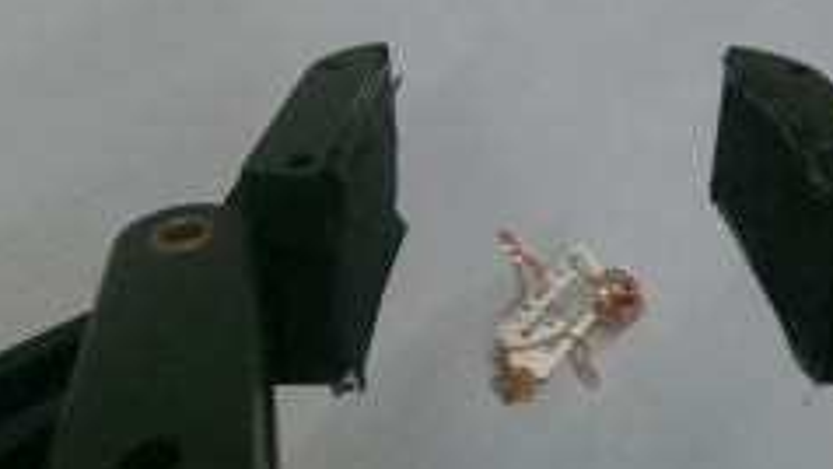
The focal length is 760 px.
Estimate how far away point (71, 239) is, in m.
0.163
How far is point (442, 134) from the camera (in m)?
0.192
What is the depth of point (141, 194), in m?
0.170
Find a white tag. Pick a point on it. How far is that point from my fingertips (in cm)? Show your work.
Where the fingertips would meet: pixel (541, 93), depth ≈ 10.8 cm
White tag: pixel (554, 309), depth ≈ 17.3 cm
Forward = object depth − fingertip depth = 17.3 − 10.8 = 6.5 cm
Right of the fingertips ≈ 0.6 cm
Down from the fingertips ≈ 4.6 cm
Total distance = √(forward² + right² + down²) = √(6.5² + 0.6² + 4.6²) = 8.0 cm
